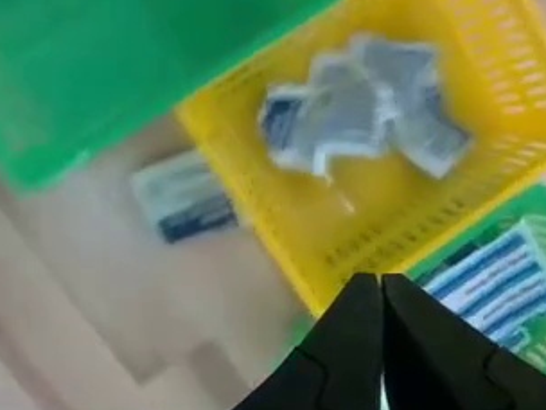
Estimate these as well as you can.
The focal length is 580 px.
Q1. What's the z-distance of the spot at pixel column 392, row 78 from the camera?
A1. 11.4 in

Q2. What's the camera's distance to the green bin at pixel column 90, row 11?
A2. 11.0 in

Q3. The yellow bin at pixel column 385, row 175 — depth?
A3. 12.0 in

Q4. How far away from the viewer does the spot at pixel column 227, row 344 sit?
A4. 12.1 in

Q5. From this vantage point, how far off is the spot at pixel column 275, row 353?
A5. 12.3 in

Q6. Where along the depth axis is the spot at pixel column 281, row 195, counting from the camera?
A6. 11.7 in

